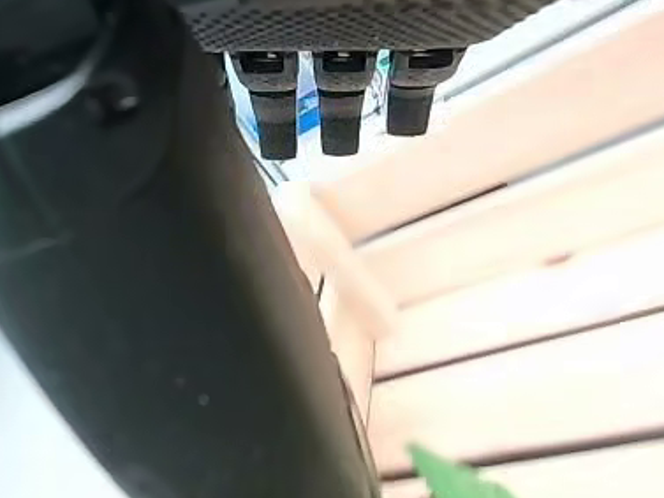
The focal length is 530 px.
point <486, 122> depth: 327 millimeters
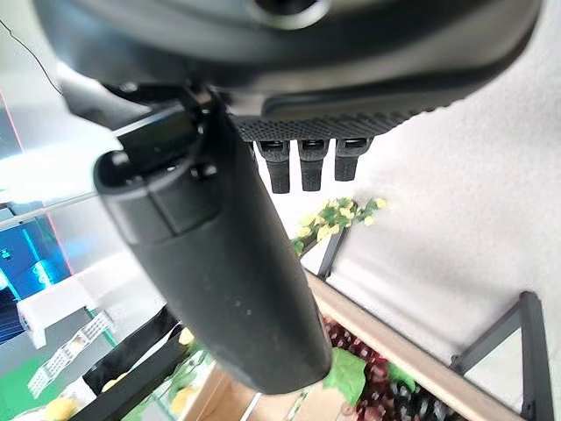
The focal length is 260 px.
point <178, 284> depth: 60 millimeters
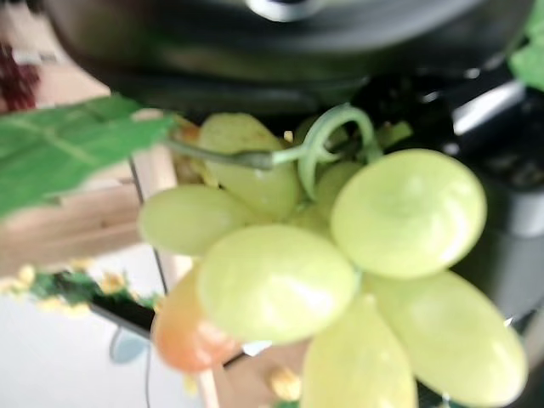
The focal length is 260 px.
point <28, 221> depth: 436 millimeters
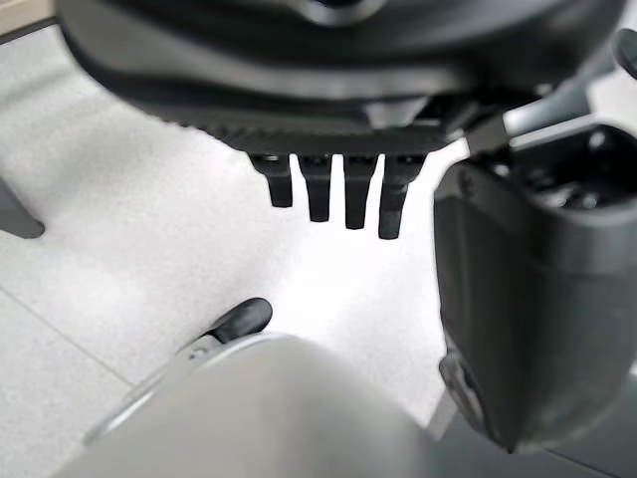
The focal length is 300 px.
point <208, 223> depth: 581 millimeters
